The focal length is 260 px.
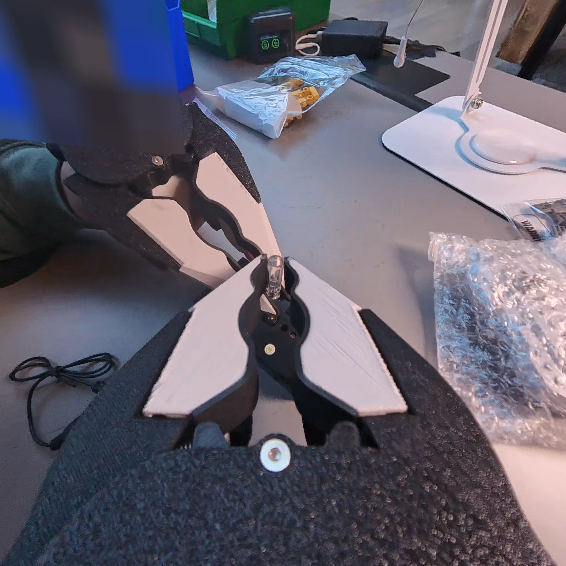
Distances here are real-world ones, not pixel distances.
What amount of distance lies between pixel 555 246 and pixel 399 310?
116 mm

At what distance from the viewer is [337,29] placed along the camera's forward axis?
18.52 inches

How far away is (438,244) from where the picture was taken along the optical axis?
8.59 inches

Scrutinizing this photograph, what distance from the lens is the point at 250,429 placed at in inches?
6.91

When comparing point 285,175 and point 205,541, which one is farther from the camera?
point 285,175

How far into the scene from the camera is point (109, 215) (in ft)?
0.465

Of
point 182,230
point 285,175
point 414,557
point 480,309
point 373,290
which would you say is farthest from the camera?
point 285,175

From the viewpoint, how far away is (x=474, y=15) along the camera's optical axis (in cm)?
239.0

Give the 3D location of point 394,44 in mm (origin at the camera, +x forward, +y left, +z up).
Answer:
(473, -195, 421)

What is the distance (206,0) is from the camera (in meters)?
0.561

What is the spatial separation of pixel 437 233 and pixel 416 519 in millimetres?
222

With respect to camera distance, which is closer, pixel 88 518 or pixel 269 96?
pixel 88 518

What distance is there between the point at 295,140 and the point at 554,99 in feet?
1.148

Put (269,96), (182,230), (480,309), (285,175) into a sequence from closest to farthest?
(182,230), (480,309), (285,175), (269,96)

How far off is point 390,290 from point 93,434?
217mm

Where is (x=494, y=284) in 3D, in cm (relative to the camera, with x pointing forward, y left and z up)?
(18.2, -14.3, -0.1)

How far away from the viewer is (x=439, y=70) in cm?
42.6

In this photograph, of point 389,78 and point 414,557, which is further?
point 389,78

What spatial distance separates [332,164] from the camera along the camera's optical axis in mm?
318

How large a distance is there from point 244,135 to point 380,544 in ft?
1.334

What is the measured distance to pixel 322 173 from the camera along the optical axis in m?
0.310

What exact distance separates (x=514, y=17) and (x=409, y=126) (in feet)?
10.818

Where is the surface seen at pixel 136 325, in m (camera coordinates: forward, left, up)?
(0.220, 0.123, -0.036)
